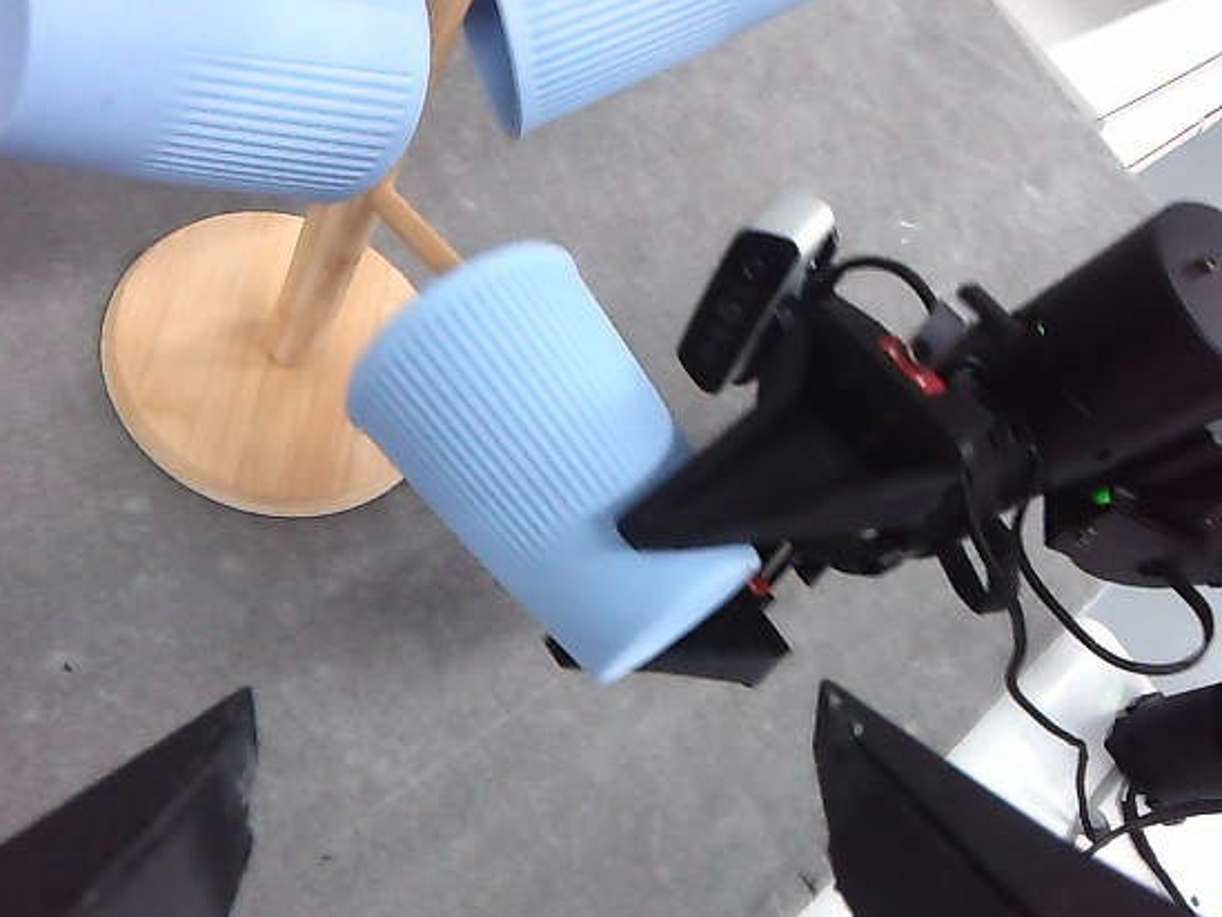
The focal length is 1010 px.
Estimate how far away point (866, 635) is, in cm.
53.4
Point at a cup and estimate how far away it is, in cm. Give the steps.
Position in the image: (501, 390)
Edges: (423, 295), (709, 615)
Span in pixels = sqrt((709 - 423)^2 + (615 - 295)^2) = 429 px
True span ≈ 11.0 cm
Depth = focal length * true span / span in pixels = 1010 * 11.0 / 429 = 25.9 cm
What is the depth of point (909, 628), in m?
0.547
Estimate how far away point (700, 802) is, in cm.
46.0
